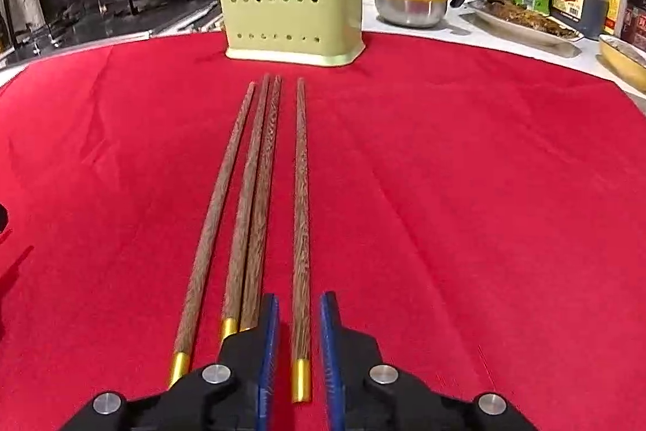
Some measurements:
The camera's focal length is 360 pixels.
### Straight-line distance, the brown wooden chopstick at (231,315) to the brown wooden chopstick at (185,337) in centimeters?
2.1 centimeters

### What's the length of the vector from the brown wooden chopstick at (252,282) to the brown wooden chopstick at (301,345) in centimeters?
3.5 centimeters

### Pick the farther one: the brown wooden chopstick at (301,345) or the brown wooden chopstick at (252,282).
The brown wooden chopstick at (252,282)

